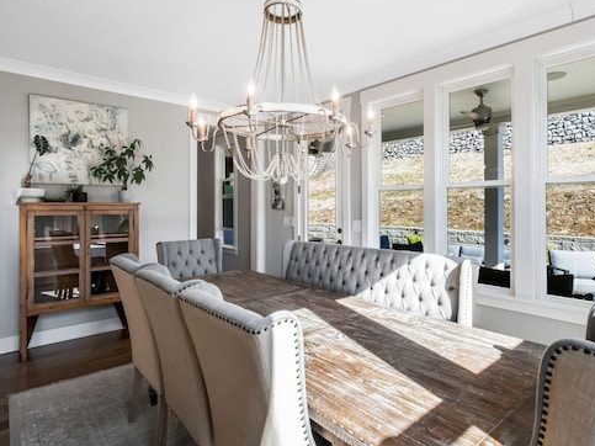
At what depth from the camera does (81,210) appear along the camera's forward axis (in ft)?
11.6

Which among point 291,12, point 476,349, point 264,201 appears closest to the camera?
point 476,349

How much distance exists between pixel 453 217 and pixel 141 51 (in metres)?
3.00

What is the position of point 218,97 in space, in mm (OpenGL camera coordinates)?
(-930, 1507, -4471)

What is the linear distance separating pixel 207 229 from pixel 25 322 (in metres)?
3.34

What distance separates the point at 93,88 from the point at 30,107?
1.91ft

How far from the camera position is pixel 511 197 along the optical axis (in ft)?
8.68

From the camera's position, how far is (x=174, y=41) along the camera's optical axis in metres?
2.94

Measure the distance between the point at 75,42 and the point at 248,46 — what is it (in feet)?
4.43

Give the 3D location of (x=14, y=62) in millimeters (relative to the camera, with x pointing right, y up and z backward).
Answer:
(-2510, 1438, -3457)

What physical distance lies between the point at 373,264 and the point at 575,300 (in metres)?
1.38

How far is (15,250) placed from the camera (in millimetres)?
3567

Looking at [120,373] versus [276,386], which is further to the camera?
[120,373]

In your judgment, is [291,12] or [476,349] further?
[291,12]

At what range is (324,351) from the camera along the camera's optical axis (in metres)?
1.52

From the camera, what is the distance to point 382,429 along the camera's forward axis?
977 millimetres

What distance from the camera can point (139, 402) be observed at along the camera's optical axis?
2587 mm

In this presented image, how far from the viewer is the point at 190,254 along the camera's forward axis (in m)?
3.68

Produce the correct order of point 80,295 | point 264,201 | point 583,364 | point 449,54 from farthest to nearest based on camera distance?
1. point 264,201
2. point 80,295
3. point 449,54
4. point 583,364

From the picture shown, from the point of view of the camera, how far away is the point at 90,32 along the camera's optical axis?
2.84 m

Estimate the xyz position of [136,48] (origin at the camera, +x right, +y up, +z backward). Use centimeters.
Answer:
(-131, 143, -309)

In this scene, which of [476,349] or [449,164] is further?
[449,164]

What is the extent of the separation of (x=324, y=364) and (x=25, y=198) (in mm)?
3237
